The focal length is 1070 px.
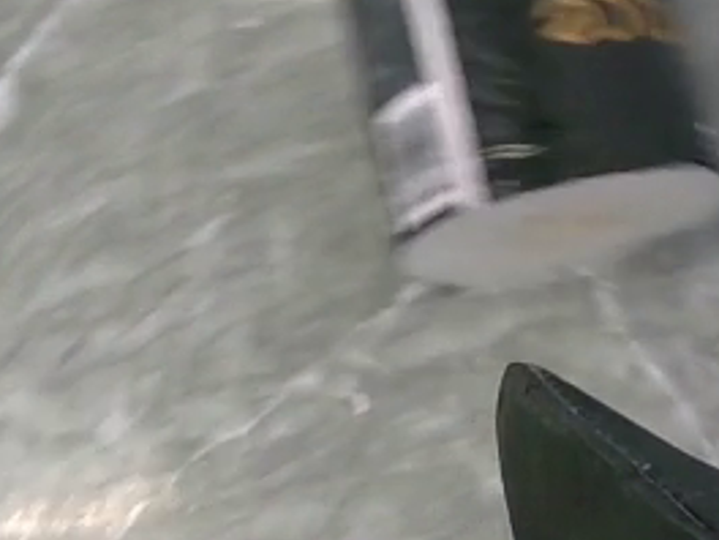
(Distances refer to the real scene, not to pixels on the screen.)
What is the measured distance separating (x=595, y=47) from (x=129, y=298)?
0.188 metres

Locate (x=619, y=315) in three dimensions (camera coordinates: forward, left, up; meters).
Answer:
(0.377, -0.088, -0.015)

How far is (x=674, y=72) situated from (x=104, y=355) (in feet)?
0.702

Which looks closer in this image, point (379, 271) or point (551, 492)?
point (551, 492)

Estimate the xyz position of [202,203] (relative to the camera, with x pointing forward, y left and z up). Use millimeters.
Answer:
(396, 59, 25)

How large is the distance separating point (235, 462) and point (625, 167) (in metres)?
0.169

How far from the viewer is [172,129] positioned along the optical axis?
15.92 inches

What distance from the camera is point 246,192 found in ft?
1.300

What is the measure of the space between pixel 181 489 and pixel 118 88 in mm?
156

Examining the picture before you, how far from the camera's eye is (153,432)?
377 mm

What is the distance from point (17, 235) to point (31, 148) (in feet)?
0.116

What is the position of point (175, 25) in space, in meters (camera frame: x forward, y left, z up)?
(0.414, 0.072, 0.096)

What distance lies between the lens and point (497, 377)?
14.75 inches

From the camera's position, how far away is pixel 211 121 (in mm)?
404

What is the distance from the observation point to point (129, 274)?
1.285 ft

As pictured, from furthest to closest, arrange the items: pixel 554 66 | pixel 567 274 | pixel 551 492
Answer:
1. pixel 567 274
2. pixel 554 66
3. pixel 551 492

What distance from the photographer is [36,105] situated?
410mm

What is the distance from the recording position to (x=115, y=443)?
37.7 cm

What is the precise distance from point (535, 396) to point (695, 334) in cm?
25.7

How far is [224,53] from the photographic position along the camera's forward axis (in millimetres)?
410

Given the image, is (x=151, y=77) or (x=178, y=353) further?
(x=151, y=77)

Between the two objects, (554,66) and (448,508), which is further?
(448,508)

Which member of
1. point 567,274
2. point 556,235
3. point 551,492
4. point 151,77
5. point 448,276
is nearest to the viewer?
point 551,492
